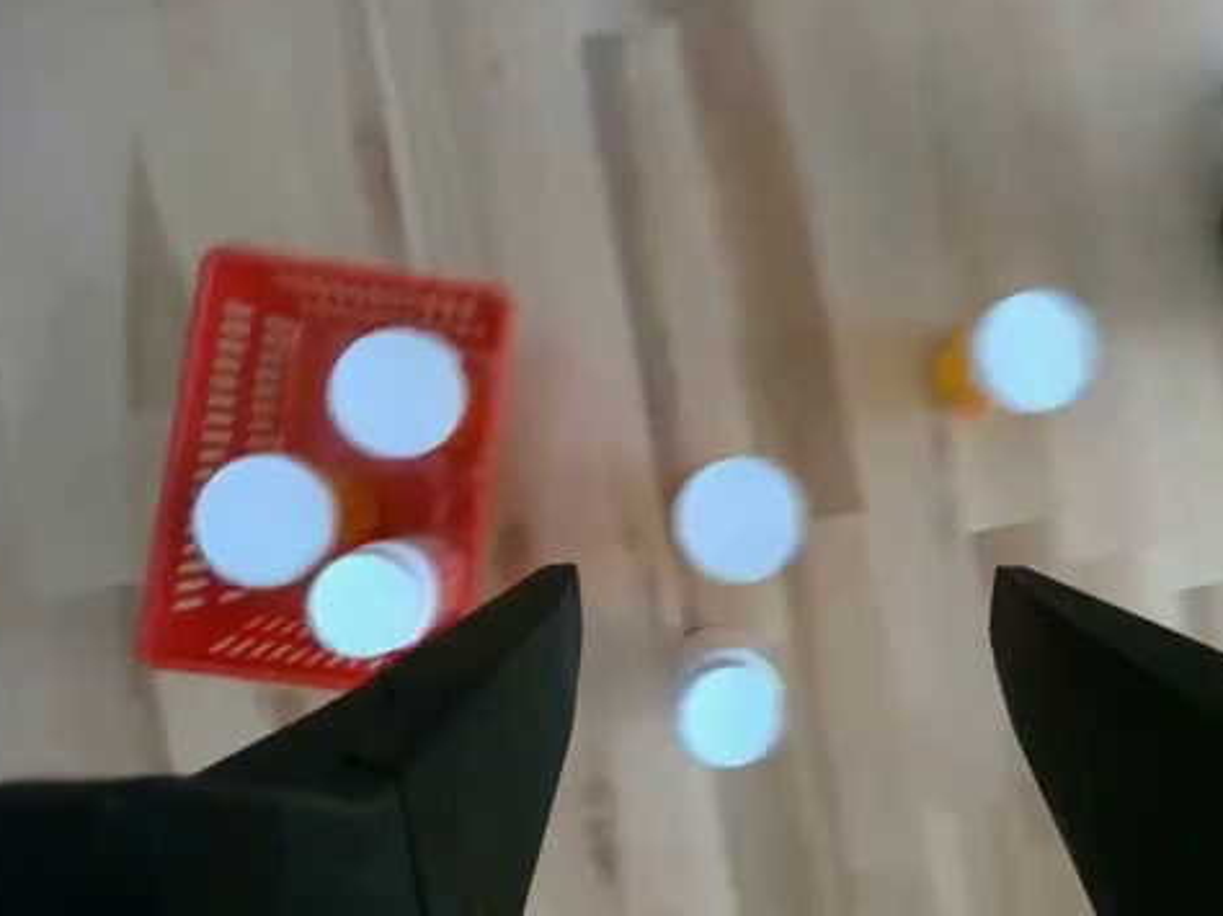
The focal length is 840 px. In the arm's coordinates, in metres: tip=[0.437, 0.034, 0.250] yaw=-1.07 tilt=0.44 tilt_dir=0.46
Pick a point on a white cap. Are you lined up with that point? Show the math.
White cap: pixel (398, 390)
Going straight down, the gripper lands at: (738, 549)
Error right in the image ≈ -0.118 m
Error up in the image ≈ 0.055 m
Image right, in the arm's axes = (cos(yaw), sin(yaw)) = (cos(-1.07), sin(-1.07)) = (0.480, -0.877)
Image up, in the arm's axes = (-sin(yaw), cos(yaw)) = (0.877, 0.480)
Move = error right × image right + error up × image up = -0.118 × (0.480, -0.877) + 0.055 × (0.877, 0.480) = (-0.008, 0.130) m
Goal = tip + move = (0.437, 0.034) + (-0.008, 0.130) = (0.429, 0.164) m
Distance to move = √((-0.008)² + 0.130²) = 0.130 m
Lined up (within 0.02 m)? 0.130 ≥ 0.02, so no
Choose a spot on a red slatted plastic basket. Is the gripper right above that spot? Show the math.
Red slatted plastic basket: pixel (282, 308)
Going straight down, the gripper lands at: (738, 549)
Error right in the image ≈ -0.180 m
Error up in the image ≈ 0.094 m
Image right, in the arm's axes = (cos(yaw), sin(yaw)) = (cos(-1.07), sin(-1.07)) = (0.480, -0.877)
Image up, in the arm's axes = (-sin(yaw), cos(yaw)) = (0.877, 0.480)
Move = error right × image right + error up × image up = -0.180 × (0.480, -0.877) + 0.094 × (0.877, 0.480) = (-0.004, 0.203) m
Goal = tip + move = (0.437, 0.034) + (-0.004, 0.203) = (0.433, 0.237) m
Distance to move = √((-0.004)² + 0.203²) = 0.203 m
Lined up (within 0.02 m)? 0.203 ≥ 0.02, so no
